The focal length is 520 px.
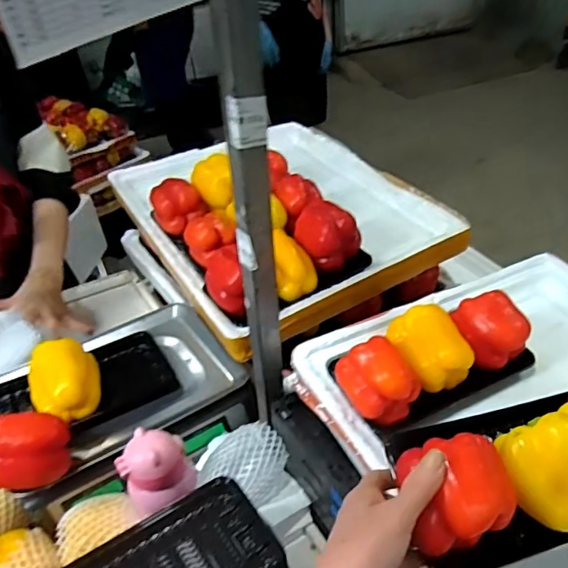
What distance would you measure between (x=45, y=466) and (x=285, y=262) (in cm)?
40.6

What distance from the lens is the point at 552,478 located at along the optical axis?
0.357 meters

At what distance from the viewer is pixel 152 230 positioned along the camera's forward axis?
38.19 inches

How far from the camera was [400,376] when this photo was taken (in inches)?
21.13

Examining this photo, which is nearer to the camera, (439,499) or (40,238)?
(439,499)

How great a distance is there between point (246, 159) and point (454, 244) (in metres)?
0.420

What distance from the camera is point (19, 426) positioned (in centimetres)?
62.8

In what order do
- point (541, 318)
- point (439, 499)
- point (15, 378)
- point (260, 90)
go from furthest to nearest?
point (15, 378) → point (541, 318) → point (260, 90) → point (439, 499)

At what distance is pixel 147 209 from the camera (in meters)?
1.032

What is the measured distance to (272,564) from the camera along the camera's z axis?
50.4 centimetres

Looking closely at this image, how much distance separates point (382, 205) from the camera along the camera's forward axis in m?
0.981

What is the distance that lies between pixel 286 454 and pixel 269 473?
36mm

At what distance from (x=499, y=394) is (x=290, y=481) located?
12.06 inches

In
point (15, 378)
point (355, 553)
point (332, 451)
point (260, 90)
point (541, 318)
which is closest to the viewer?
point (355, 553)

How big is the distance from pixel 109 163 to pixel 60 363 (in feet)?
6.946

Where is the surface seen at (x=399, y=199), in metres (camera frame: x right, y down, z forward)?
(0.214, -0.146, 0.964)

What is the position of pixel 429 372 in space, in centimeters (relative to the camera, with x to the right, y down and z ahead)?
(16.9, 10.2, 57.5)

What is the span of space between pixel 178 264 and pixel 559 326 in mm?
588

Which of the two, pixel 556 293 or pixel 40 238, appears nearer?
pixel 556 293

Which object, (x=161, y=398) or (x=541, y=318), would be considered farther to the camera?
(x=161, y=398)

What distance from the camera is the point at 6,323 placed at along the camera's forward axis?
94.8 cm

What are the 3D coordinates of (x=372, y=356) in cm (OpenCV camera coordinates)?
(9.8, 8.1, 55.7)

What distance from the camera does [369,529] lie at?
0.315m
